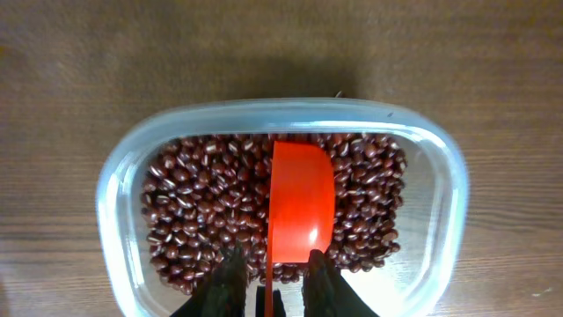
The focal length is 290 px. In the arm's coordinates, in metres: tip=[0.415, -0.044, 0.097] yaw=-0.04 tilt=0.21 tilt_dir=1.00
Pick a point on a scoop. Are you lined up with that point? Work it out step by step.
Scoop: pixel (302, 186)
Spot straight below the gripper: (273, 230)
Offset right in the image ≈ 0.012 m
Offset up in the image ≈ 0.018 m
Image right, in the arm's axes = (cos(yaw), sin(yaw)) = (cos(-0.04), sin(-0.04)) = (0.999, -0.040)
Image up, in the arm's axes = (-sin(yaw), cos(yaw)) = (0.040, 0.999)
Move = offset right × image right + offset up × image up = 0.012 × (0.999, -0.040) + 0.018 × (0.040, 0.999) = (0.013, 0.018) m
New position = tip + move = (0.415, -0.044) + (0.013, 0.018) = (0.428, -0.026) m
Length of the move = √(0.013² + 0.018²) = 0.022 m
Lined up (within 0.02 m)? 0.022 ≥ 0.02, so no
